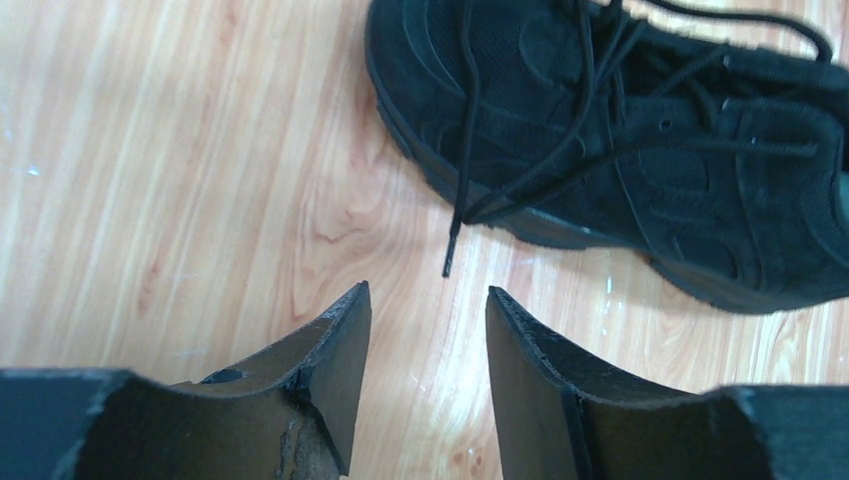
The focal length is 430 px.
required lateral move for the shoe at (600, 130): Right.
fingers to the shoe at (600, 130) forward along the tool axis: 0.06 meters.
